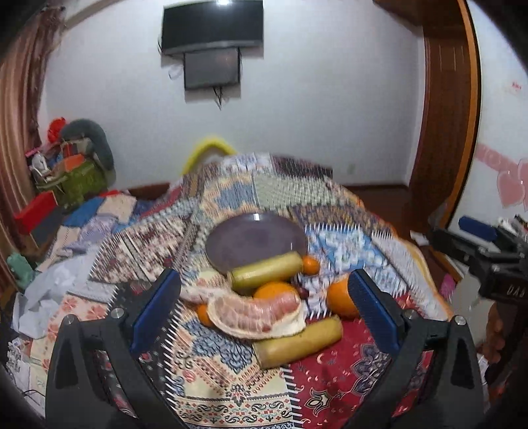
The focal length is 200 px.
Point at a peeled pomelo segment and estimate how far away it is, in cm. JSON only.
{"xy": [277, 316], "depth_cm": 20.8}
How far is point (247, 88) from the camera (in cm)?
128.0
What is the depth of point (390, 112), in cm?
151.8
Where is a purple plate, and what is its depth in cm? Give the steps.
Pixel: (246, 239)
Endpoints: (205, 250), (301, 228)
Apparent size = sqrt((301 - 205)^2 + (250 - 228)^2) = 98 px
Physical size: about 19.4 cm
Distance from the camera = focal length * physical size / apparent size = 200 * 19.4 / 98 = 39.6 cm
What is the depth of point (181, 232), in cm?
41.6
